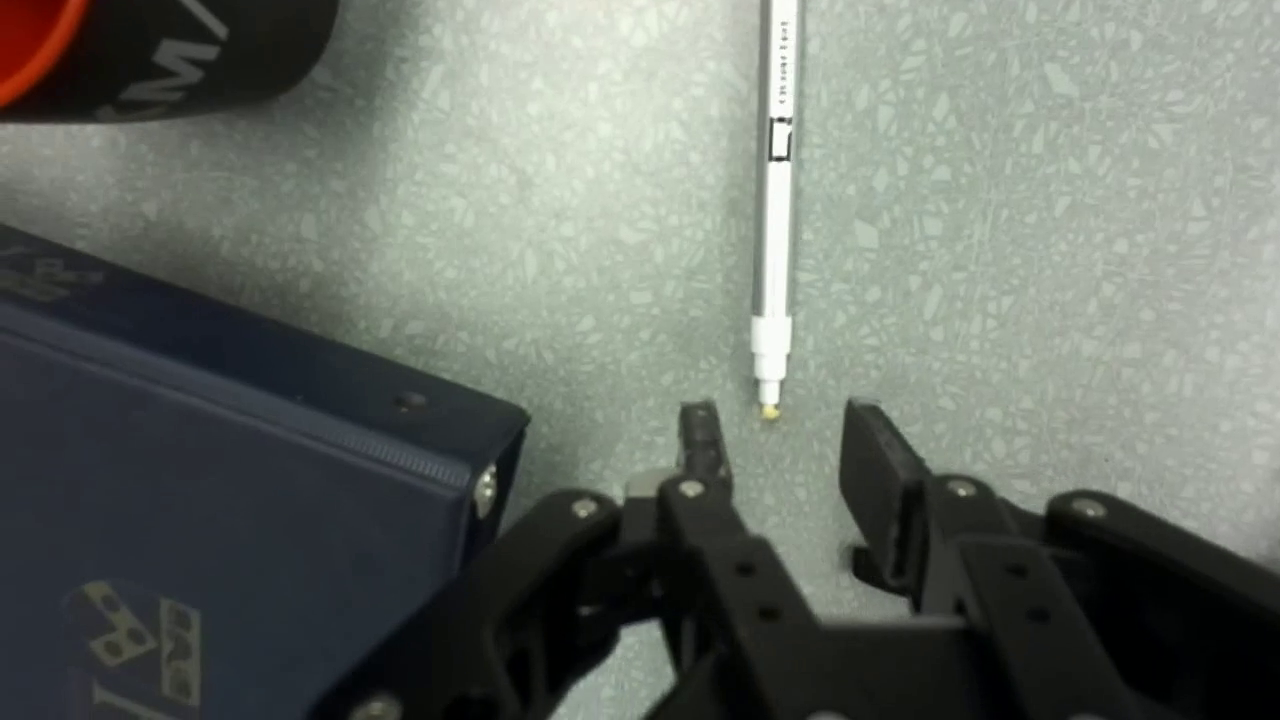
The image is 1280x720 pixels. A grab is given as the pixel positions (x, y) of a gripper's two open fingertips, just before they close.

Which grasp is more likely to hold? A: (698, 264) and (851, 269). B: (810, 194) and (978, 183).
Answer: A

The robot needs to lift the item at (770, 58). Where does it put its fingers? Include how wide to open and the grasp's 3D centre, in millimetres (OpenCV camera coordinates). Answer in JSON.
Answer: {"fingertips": [[715, 239], [836, 238]], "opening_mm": 32, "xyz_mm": [36, -34, 200]}

